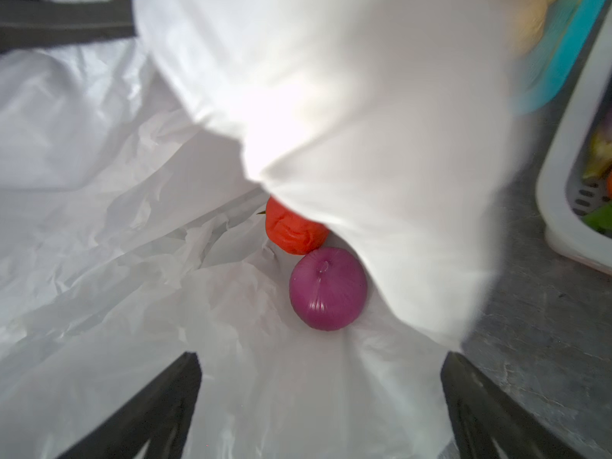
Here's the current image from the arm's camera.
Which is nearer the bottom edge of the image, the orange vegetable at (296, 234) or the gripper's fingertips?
The gripper's fingertips are nearer the bottom of the image than the orange vegetable at (296, 234).
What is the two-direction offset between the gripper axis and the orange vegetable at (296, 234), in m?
It's 0.018 m to the left and 0.040 m down in the gripper's frame.
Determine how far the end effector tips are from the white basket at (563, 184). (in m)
About 0.178 m from the white basket.
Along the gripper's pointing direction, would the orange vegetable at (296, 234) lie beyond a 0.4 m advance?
No.
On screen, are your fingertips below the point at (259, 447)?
No.
